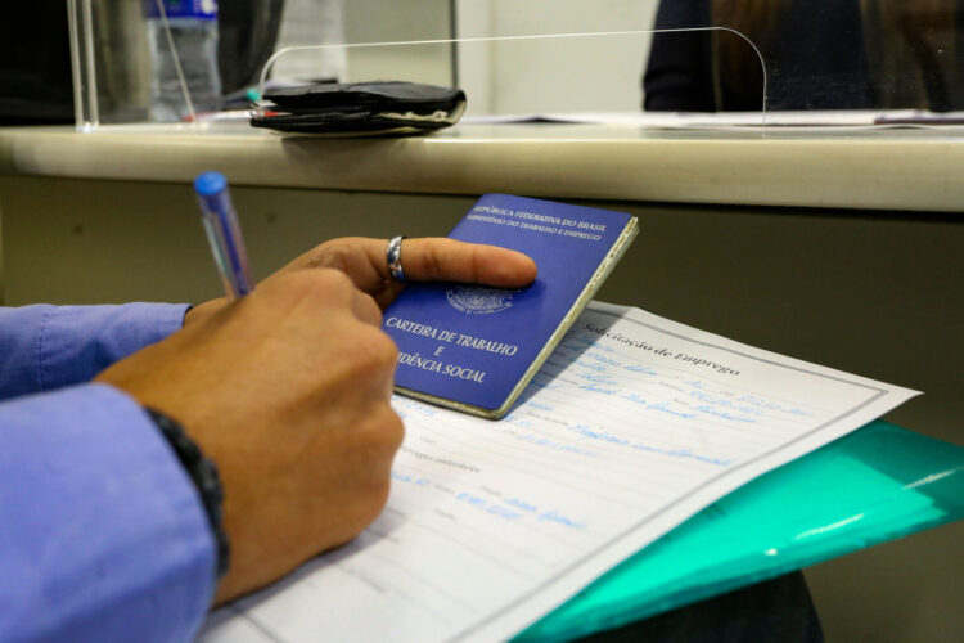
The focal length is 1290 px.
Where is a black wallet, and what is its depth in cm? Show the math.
Location: (361, 109)
Edge pixels: (251, 120), (464, 107)
Apparent size = √((464 − 251)² + (120 − 107)²) = 213 px
Actual size ≈ 12.3 cm
Distance from the camera = focal length × actual size / apparent size = 1290 × 12.3 / 213 = 74.5 cm
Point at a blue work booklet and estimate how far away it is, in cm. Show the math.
Location: (500, 320)
Edge pixels: (410, 395), (606, 210)
Apparent size = √((606 − 410)² + (395 − 210)²) = 270 px
Actual size ≈ 12.9 cm
Distance from the camera = focal length × actual size / apparent size = 1290 × 12.9 / 270 = 61.6 cm
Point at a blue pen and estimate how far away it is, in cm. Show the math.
Location: (224, 234)
Edge pixels: (206, 172), (242, 296)
Apparent size = √((242 − 206)² + (296 − 172)²) = 129 px
Actual size ≈ 5.0 cm
Distance from the camera = focal length × actual size / apparent size = 1290 × 5.0 / 129 = 50.0 cm
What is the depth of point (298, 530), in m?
0.47
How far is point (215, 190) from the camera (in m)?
0.48
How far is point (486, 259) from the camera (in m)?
0.62
